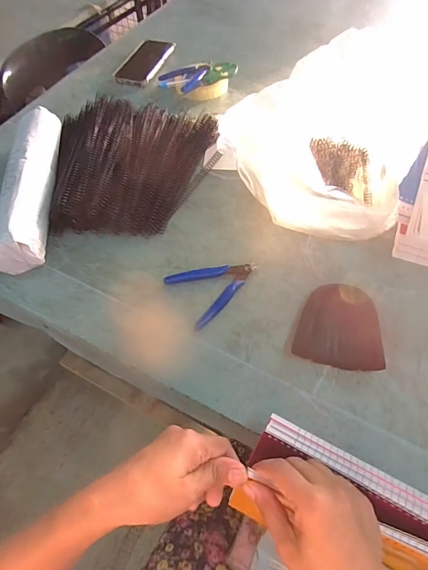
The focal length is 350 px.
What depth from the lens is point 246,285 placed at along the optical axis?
18.78 inches

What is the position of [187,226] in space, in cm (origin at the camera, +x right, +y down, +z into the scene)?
(-4.0, -8.8, 53.7)

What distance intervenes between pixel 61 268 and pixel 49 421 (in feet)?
3.11

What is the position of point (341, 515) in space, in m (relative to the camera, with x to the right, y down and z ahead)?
(0.092, 0.166, 0.255)

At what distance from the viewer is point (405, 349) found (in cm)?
42.2

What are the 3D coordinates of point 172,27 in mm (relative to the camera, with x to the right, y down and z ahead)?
(-107, -672, 926)

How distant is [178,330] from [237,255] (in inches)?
5.55

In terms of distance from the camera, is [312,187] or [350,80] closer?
[312,187]

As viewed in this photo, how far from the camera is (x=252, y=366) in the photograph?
0.42 metres

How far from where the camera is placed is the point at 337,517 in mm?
253

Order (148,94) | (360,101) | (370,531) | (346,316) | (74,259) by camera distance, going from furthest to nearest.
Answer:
1. (148,94)
2. (360,101)
3. (74,259)
4. (346,316)
5. (370,531)

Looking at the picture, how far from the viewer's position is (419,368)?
41.0 cm

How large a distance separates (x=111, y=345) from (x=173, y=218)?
0.21 metres

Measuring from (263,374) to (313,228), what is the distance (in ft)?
0.72

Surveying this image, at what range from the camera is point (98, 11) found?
1.41m

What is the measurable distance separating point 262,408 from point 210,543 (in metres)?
0.21

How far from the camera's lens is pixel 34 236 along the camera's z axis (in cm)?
47.6

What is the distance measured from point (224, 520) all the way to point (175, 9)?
117.9 cm

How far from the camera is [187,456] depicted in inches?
11.08

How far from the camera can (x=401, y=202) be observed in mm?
469

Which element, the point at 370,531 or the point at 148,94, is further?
the point at 148,94

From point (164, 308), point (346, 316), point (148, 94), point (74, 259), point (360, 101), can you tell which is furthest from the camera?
point (148, 94)

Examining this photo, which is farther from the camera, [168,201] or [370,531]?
[168,201]
